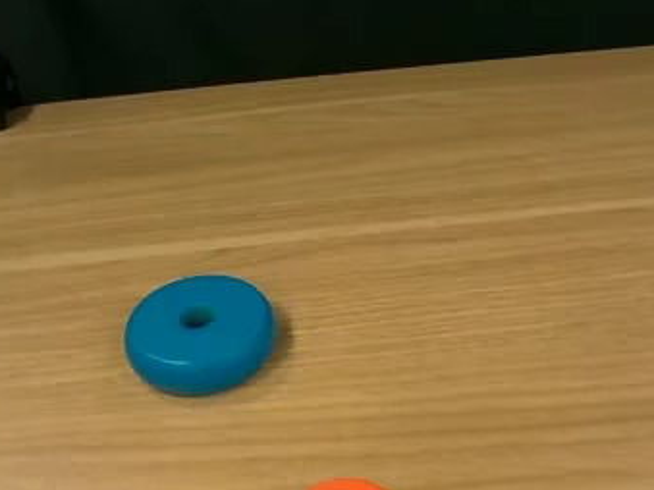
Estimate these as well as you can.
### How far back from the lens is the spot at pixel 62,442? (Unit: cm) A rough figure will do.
30 centimetres

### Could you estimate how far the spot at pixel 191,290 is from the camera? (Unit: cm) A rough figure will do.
35 centimetres

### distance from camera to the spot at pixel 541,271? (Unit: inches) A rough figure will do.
15 inches

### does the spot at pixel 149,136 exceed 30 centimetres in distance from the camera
yep

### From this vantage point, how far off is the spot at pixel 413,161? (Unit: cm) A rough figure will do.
48 centimetres

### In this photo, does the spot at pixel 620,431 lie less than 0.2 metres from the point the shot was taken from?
nope

